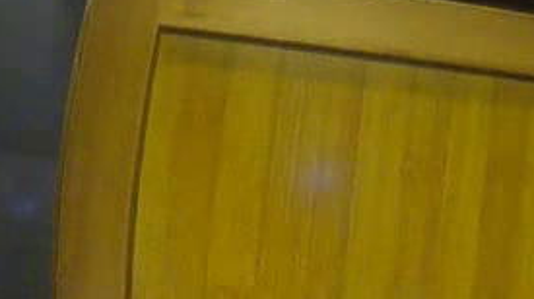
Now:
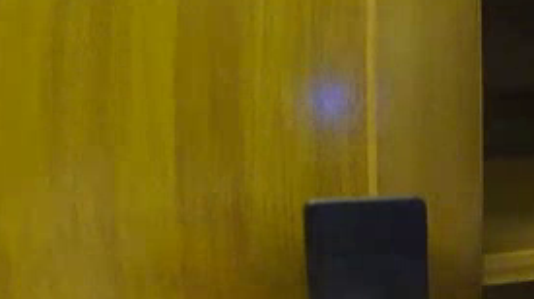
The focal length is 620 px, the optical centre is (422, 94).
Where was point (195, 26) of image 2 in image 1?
[486, 271]
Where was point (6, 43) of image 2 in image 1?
[358, 274]
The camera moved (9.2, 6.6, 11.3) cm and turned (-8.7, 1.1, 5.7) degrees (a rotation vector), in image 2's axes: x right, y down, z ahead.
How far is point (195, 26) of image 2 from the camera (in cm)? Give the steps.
In image 1: (486, 271)
Lens distortion: too large to triangulate
Depth ≈ 16.2 cm
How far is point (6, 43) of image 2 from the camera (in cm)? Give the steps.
In image 1: (358, 274)
Lens distortion: too large to triangulate
Depth ≈ 14.7 cm
